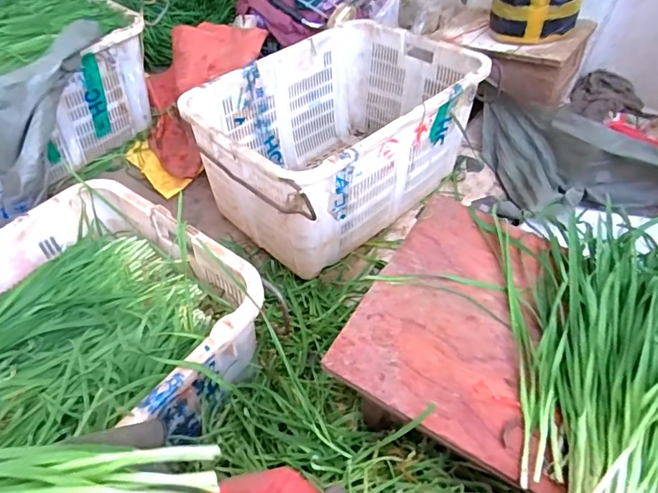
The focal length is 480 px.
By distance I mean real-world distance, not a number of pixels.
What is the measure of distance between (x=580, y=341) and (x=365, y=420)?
31.7 cm

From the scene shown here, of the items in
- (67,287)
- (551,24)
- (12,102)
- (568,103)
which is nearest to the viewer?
(67,287)

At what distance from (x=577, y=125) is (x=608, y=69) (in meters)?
0.721

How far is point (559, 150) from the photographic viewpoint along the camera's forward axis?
146.1 cm

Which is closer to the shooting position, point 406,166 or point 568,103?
point 406,166

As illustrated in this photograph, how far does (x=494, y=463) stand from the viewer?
0.549 metres

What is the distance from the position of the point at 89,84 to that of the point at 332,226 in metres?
0.825

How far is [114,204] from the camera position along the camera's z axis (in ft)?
2.874

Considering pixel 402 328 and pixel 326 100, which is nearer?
pixel 402 328

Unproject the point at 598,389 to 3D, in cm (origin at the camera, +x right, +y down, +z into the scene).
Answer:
(31.5, 16.8, 58.9)

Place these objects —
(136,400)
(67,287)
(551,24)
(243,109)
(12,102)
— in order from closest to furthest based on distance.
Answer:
(136,400) → (67,287) → (12,102) → (243,109) → (551,24)

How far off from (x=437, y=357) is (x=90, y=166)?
1257 mm

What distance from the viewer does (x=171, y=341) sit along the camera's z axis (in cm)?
66.4

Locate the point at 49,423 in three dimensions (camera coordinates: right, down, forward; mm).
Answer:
(-369, 235, 603)

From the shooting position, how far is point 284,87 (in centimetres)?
138.3

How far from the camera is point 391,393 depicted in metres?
0.596

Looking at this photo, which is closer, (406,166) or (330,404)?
(330,404)

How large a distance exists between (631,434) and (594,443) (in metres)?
0.037

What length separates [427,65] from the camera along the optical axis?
4.614ft

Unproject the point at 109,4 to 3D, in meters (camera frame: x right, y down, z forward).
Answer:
(-0.679, -0.749, 1.419)

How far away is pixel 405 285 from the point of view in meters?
0.703

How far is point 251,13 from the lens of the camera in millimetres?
1747

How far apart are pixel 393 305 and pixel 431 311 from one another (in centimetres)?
5.3
